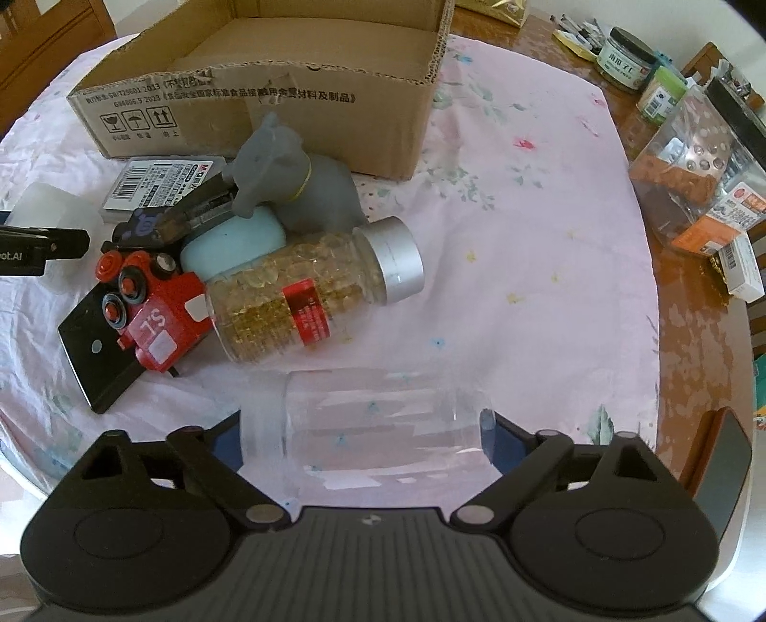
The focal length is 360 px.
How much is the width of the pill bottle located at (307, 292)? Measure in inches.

1.6 inches

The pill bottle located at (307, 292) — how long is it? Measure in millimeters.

91 millimeters

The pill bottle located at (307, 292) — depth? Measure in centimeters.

13.8 centimeters

